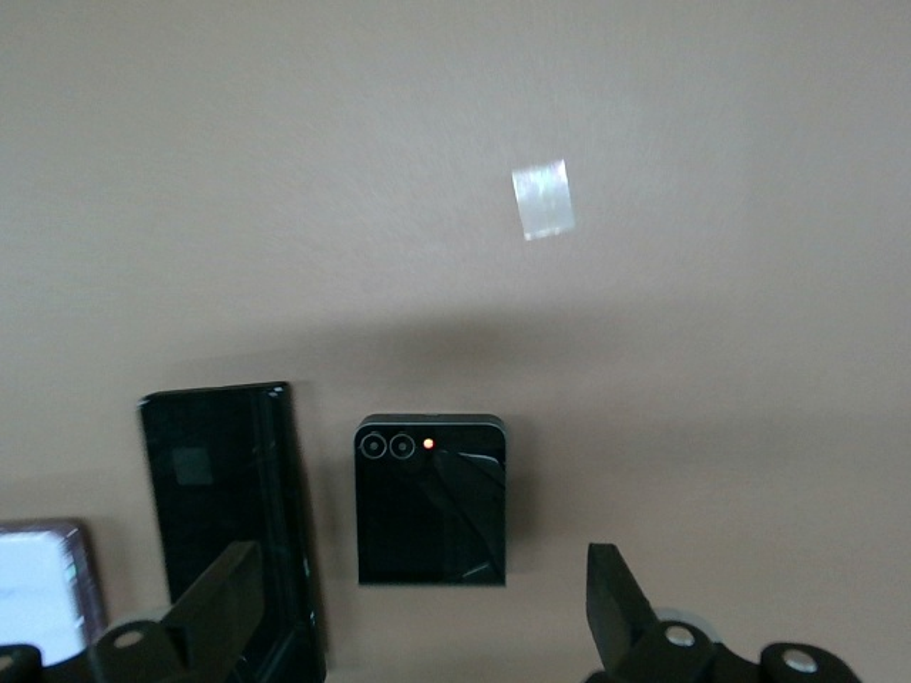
* **L/R of the long black phone near (219, 444) w.r.t. gripper:** Left.
* **up-down alignment to the long black phone near (219, 444), tool frame:** Up 0.008 m.
